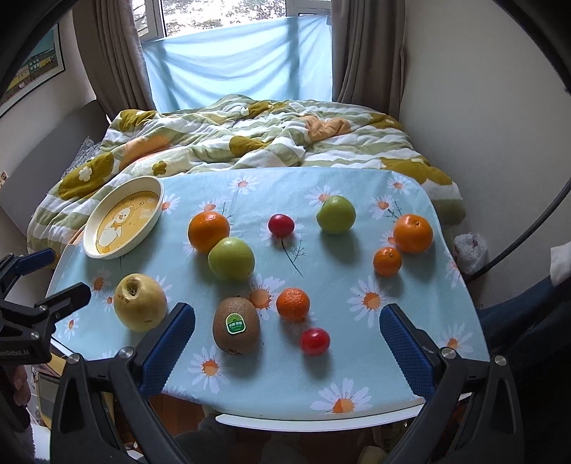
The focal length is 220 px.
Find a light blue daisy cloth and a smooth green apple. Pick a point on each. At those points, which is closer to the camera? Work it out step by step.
Light blue daisy cloth: at (357, 379), depth ~ 19.0 cm
Smooth green apple: at (231, 260), depth ~ 23.7 cm
Compare the depths: 19.0 < 23.7
Closer: light blue daisy cloth
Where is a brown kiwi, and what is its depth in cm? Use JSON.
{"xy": [236, 334], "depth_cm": 19.6}
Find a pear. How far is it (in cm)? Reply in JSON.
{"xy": [139, 300], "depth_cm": 19.7}
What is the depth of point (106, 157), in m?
0.685
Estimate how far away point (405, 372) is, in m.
0.073
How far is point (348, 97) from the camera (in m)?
1.145
